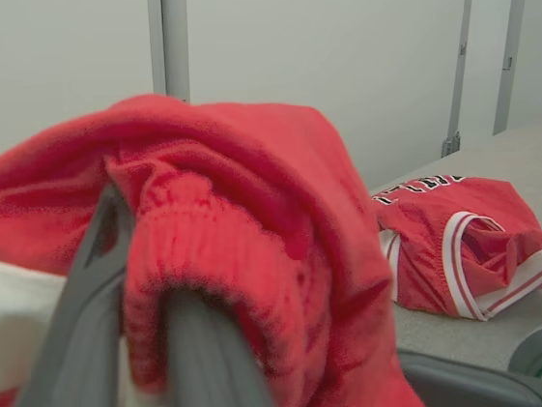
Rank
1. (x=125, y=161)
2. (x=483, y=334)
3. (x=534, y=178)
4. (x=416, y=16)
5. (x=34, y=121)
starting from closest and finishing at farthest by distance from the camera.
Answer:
(x=125, y=161)
(x=483, y=334)
(x=34, y=121)
(x=534, y=178)
(x=416, y=16)

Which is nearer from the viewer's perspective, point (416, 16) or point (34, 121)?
point (34, 121)

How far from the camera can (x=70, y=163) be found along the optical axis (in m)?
0.092

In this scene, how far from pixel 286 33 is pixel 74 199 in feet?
2.906

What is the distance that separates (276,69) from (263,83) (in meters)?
0.044

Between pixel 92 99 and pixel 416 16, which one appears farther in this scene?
pixel 416 16

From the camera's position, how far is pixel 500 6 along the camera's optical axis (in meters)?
1.343

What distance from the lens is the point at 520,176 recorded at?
854 mm

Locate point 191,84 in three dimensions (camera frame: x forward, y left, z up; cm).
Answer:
(78.5, 13.0, 20.1)

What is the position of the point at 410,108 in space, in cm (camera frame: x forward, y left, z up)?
(134.2, -35.7, 25.2)

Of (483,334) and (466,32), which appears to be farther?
(466,32)

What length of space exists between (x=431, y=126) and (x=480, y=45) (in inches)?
9.73

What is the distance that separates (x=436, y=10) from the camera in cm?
128.9

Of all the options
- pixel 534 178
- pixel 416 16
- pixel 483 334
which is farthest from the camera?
pixel 416 16

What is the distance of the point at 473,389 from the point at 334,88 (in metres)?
0.991

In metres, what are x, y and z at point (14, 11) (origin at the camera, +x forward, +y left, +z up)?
(0.525, 0.316, 0.242)

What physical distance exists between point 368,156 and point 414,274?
30.83 inches

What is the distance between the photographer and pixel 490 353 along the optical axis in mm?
472

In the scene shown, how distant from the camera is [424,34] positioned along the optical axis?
1283mm

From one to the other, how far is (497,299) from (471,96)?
1.114 metres

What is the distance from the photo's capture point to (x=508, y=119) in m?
1.435

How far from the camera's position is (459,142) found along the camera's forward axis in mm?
1551

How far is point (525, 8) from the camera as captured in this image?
4.333 ft
